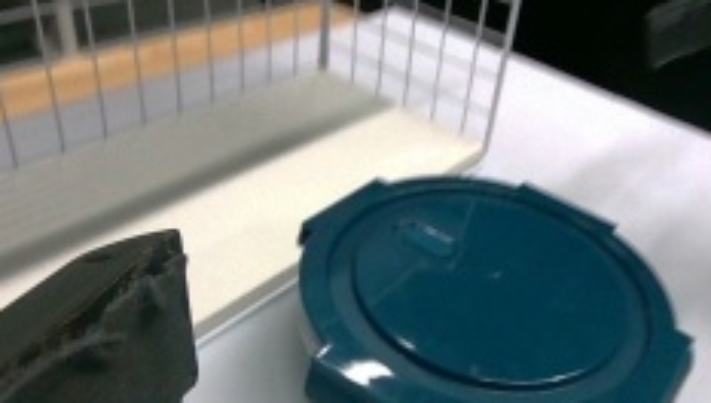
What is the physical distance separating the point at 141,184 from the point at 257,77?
0.172m

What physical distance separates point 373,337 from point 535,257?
0.081 metres

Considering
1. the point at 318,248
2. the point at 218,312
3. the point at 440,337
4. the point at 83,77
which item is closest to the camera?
the point at 440,337

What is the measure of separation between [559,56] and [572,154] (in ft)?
1.129

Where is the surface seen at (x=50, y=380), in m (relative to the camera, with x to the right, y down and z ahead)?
(-0.028, 0.017, 0.065)

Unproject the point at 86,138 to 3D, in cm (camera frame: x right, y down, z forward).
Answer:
(-15.6, -3.6, 42.2)

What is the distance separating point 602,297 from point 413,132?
23.6 centimetres

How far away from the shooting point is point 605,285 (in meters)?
0.253

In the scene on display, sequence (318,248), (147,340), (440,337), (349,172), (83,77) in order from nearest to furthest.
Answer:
(147,340)
(440,337)
(318,248)
(349,172)
(83,77)

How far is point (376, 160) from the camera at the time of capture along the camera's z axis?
16.72 inches

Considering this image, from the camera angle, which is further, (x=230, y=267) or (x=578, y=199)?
(x=578, y=199)

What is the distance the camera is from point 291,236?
0.355 m

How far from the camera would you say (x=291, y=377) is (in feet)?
0.965

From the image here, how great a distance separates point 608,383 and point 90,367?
187 millimetres

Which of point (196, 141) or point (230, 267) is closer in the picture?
point (230, 267)

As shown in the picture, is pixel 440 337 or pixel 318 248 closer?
pixel 440 337

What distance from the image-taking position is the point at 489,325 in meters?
0.229

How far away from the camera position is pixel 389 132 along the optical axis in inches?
17.94

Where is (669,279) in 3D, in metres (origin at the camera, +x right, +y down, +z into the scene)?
(0.186, 0.046, 0.368)

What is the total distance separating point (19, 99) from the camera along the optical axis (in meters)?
0.460

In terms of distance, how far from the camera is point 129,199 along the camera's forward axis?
36.9cm

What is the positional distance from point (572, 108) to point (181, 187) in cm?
33.2

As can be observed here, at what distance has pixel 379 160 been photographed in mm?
425
